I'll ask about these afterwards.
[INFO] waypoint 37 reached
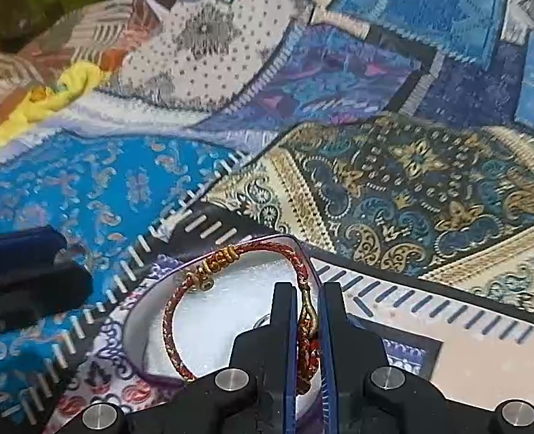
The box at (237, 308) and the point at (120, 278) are 8.8 cm apart.
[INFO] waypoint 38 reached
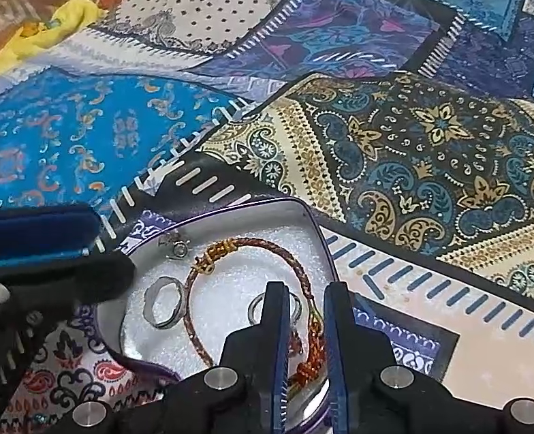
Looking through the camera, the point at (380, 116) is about 23.6 cm away.
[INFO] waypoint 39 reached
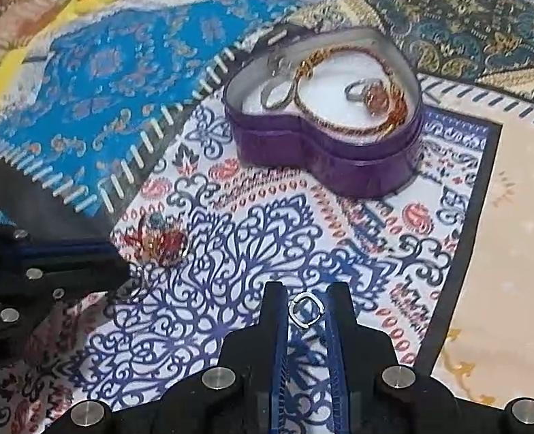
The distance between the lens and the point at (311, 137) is 18.7 cm.
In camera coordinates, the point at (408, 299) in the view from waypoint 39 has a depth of 15.2 cm.
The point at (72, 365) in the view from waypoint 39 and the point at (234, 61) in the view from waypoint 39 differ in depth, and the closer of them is the point at (72, 365) in the view from waypoint 39.
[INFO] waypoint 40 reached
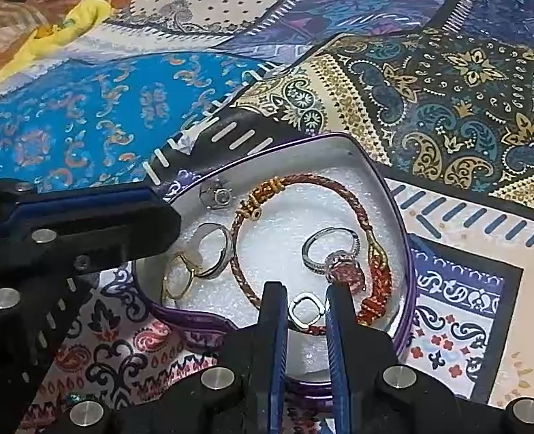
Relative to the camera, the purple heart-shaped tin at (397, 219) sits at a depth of 13.8 cm.
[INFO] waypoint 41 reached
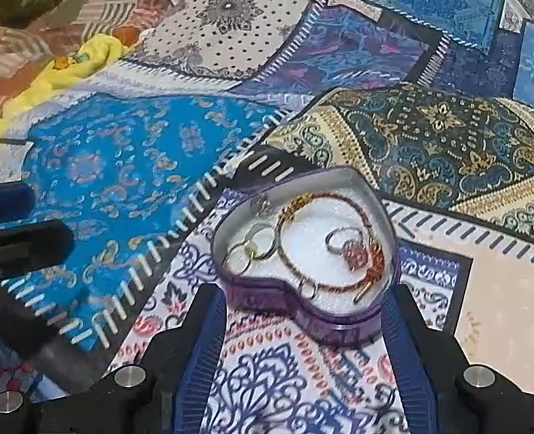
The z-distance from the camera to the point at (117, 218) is 28.1 cm.
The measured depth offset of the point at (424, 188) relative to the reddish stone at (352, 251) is 6.0 cm.
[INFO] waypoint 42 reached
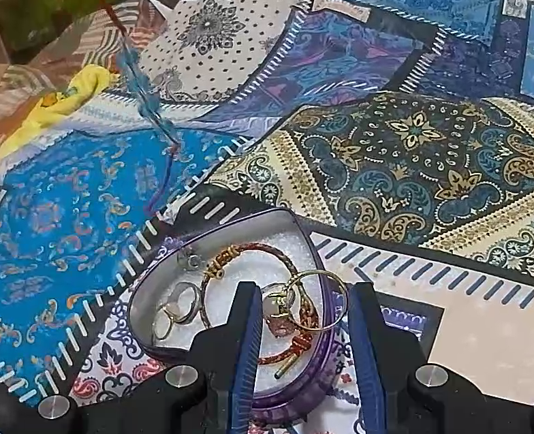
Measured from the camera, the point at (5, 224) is 34.3 cm away.
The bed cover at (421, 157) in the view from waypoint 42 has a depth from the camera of 25.3 cm.
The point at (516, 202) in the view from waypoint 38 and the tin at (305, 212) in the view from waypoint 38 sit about 13.0 cm from each other.
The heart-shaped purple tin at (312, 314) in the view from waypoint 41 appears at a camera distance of 19.9 cm.
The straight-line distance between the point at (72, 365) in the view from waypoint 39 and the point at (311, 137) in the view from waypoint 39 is 14.8 cm.
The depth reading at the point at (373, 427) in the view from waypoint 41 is 17.3 cm.
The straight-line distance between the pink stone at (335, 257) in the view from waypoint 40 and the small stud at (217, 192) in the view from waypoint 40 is 5.5 cm.
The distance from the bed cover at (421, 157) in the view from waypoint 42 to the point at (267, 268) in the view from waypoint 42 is 12.6 cm.
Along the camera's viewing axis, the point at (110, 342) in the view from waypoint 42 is 22.2 cm out.
